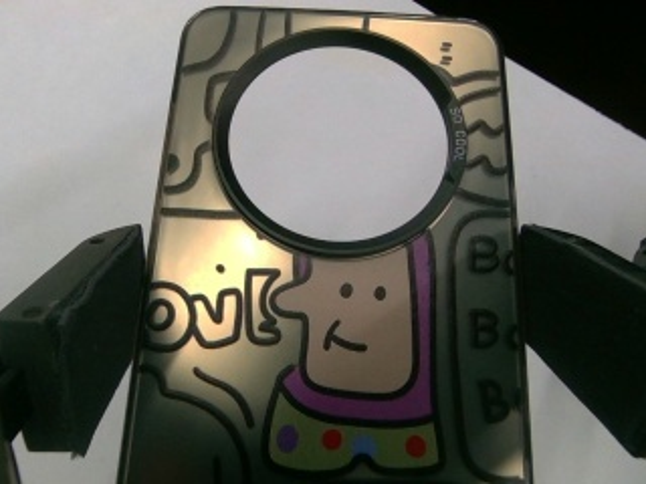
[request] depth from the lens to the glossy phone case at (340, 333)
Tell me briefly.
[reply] About 3.3 inches from the camera.
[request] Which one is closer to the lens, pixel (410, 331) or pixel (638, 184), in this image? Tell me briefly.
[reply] Looks like pixel (410, 331).
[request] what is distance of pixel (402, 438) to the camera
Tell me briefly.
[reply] Its depth is about 3.1 inches.
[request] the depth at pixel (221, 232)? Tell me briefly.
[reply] Looks like 3.4 inches.
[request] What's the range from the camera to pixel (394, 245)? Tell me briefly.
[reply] The depth is 3.5 inches.
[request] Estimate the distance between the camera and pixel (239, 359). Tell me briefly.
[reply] Somewhere near 3.2 inches.
